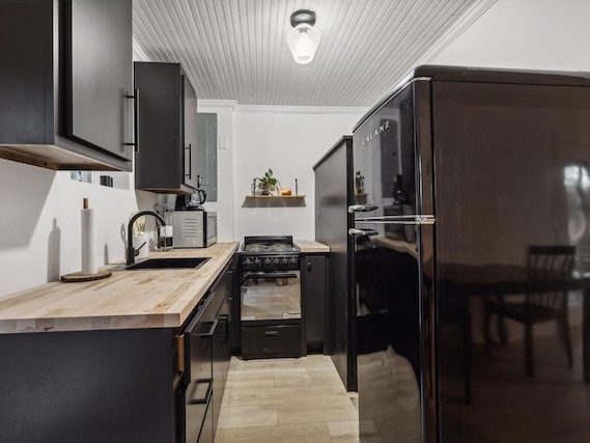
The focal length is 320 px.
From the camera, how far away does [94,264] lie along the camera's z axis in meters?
1.36

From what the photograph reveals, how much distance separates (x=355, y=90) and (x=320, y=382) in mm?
2695

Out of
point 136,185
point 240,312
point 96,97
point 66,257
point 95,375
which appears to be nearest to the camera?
point 95,375

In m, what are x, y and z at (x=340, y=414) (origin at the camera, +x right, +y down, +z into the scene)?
(0.28, 1.21, 2.02)

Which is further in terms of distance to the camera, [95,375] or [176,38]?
[176,38]

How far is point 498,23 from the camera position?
1.86m

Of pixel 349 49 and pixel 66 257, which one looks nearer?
pixel 66 257

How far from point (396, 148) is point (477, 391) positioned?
89 centimetres

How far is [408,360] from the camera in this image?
47.1 inches

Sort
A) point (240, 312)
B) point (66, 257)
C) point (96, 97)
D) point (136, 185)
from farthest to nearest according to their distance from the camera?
point (240, 312), point (136, 185), point (66, 257), point (96, 97)

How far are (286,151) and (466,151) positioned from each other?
274cm

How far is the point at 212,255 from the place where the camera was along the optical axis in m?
2.20

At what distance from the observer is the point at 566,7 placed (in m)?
1.41

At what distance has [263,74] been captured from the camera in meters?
2.80

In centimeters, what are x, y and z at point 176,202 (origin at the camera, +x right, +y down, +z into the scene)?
(-115, -18, 304)

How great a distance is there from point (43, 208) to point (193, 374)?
89 centimetres

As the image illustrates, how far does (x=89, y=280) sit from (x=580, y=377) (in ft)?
6.20

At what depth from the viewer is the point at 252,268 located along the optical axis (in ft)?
9.14

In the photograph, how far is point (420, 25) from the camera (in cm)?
216

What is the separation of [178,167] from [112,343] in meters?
1.46

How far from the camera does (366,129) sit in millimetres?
1518

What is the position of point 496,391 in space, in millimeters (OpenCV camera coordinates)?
(694, 589, 1135)

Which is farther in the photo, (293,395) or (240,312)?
(240,312)
